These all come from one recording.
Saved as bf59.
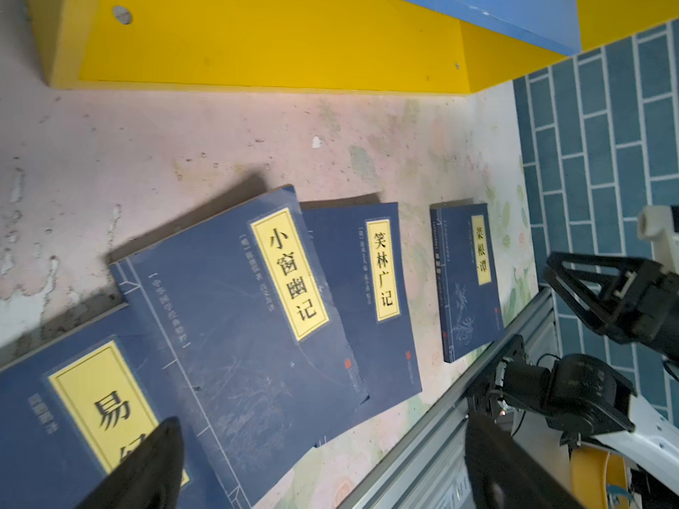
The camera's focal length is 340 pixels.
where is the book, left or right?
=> Right.
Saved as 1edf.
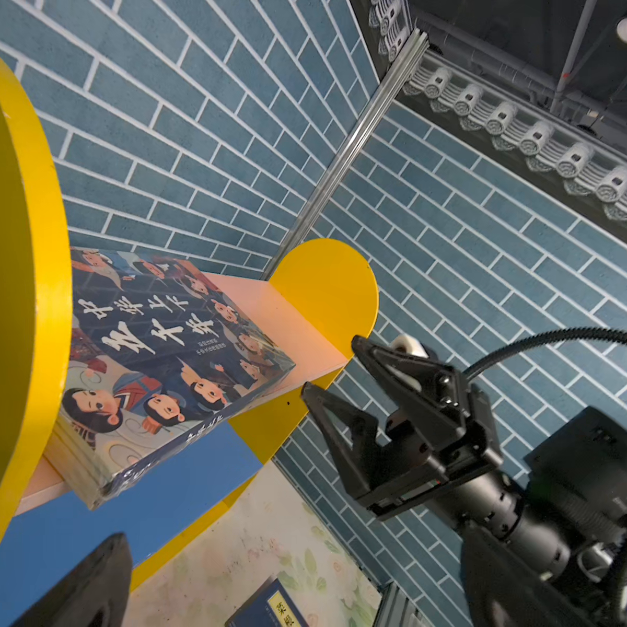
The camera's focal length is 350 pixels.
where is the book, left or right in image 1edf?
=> Left.
